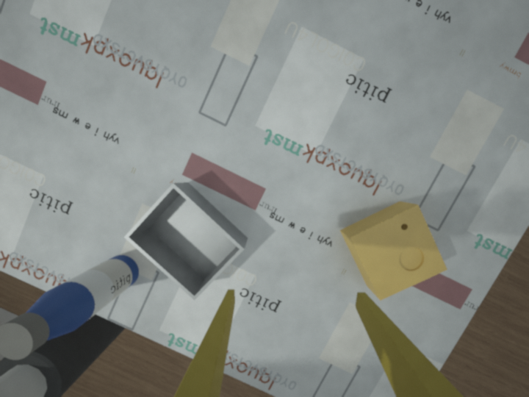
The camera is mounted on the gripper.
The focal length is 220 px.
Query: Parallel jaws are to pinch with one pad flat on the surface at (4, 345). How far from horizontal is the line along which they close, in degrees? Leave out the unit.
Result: 90
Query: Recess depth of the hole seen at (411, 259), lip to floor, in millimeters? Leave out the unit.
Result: 3
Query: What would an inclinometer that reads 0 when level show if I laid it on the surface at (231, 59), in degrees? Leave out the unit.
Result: 0
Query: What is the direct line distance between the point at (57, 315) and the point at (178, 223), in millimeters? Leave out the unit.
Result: 135
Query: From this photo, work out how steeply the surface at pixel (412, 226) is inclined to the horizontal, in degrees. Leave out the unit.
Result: 0
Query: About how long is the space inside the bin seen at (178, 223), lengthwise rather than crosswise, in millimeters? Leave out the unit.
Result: 98
